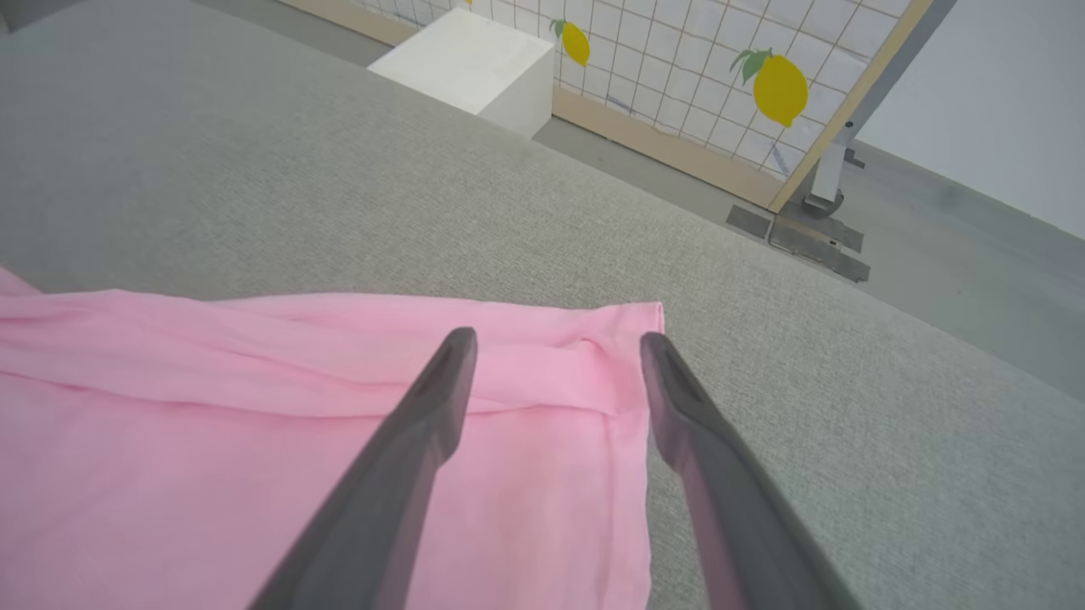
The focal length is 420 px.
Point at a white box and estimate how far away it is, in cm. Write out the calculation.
Location: (475, 58)
Edges: (413, 36), (552, 96)
Size in pixels = sqrt((552 - 413)^2 + (96 - 36)^2) = 151 px
Real size: about 26.4 cm
Distance = focal length * real size / size in pixels = 420 * 26.4 / 151 = 73.4 cm
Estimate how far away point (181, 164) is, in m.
0.254
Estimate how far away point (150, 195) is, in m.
0.239
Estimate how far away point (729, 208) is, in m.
0.754
